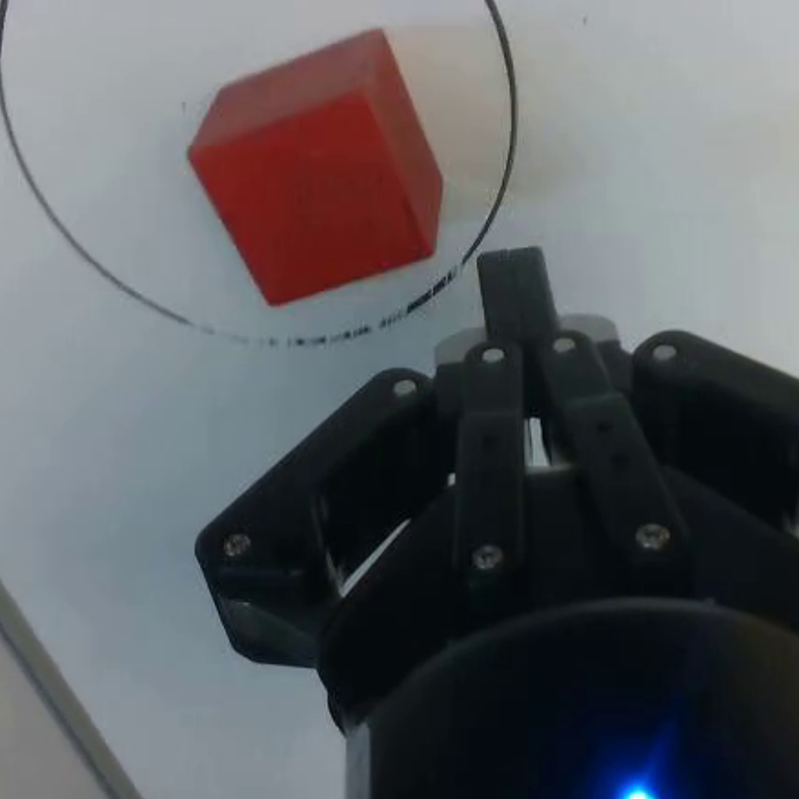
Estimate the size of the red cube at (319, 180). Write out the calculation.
True size ≈ 6.4 cm
Edges: (275, 68), (359, 279)
Apparent size = sqrt((359 - 275)^2 + (279 - 68)^2) = 227 px
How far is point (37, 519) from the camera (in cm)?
43.7
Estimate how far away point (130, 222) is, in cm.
34.8
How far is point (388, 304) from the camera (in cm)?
35.7
